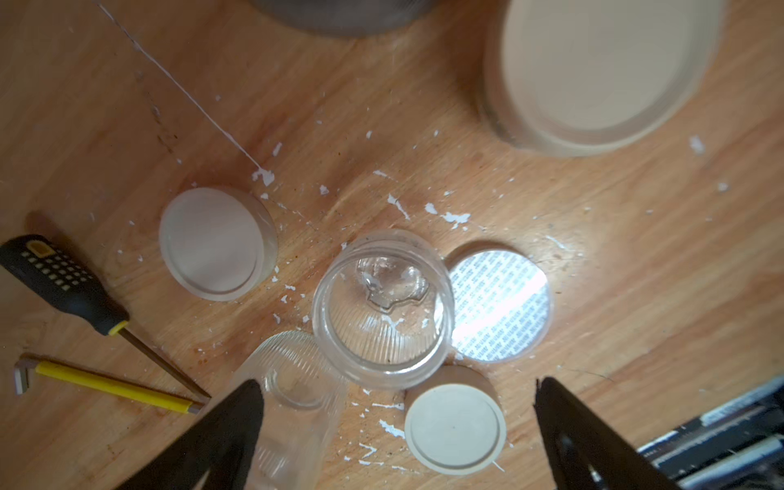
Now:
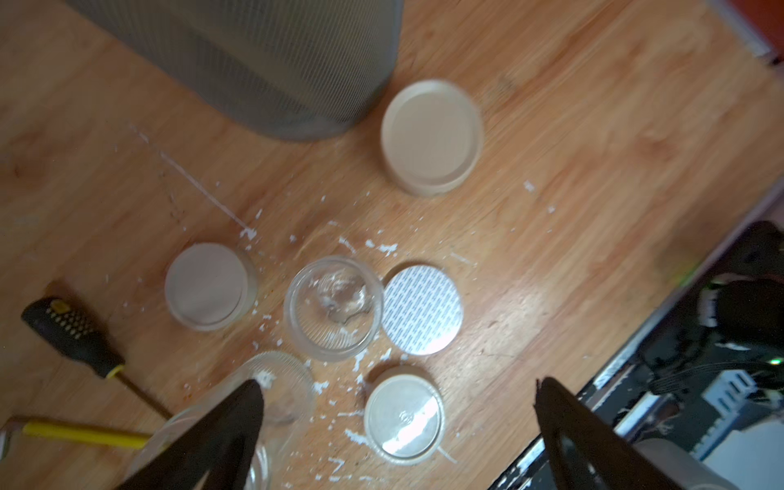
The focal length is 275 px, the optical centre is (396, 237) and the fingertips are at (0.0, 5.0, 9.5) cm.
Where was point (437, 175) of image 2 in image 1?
[590, 127]
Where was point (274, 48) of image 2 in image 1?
out of view
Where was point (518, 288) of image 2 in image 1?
[635, 294]
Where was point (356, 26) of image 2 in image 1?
out of view
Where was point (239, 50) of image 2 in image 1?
out of view
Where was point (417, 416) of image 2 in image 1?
[469, 426]
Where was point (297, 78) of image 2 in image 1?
out of view
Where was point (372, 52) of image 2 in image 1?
out of view
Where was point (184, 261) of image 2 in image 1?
[181, 208]
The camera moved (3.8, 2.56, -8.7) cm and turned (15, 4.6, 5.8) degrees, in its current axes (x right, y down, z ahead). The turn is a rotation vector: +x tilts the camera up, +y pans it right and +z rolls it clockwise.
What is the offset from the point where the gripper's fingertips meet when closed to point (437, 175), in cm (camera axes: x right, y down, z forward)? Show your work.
In image 1: (590, 127)
Lens distortion: small
Corrected for the turn = (590, 127) rotated by (-15, -4.6, -5.8) degrees = (540, 192)
Disparity in x = 540 − 437 = 103 px
Pixels from centre = 540 − 396 = 144 px
Depth = (focal length × move right − pixels from centre × move ahead) ÷ disparity = (275 × 3.8 − 144 × (-8.7)) ÷ 103 = (1045 − (-1252.8)) ÷ 103 = 2297.8 ÷ 103 = 22.3 cm
Right of the camera ≈ 3.3 cm
Down from the camera ≈ -4.7 cm
Offset = (right, down, depth) − fingertips = (3.3, -4.7, 22.3) − (0.0, 5.0, 9.5) = (3.3, -9.7, 12.8) cm
Between the fingers? no
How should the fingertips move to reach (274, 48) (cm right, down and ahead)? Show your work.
In image 1: out of view, so can't triangulate
Estimated depth ≈ 16.1 cm
Right of the camera ≈ -7.2 cm
Down from the camera ≈ -10.4 cm
Offset = (right, down, depth) − fingertips = (-7.2, -10.4, 16.1) − (0.0, 5.0, 9.5) = (-7.2, -15.4, 6.6) cm
Between the fingers? no
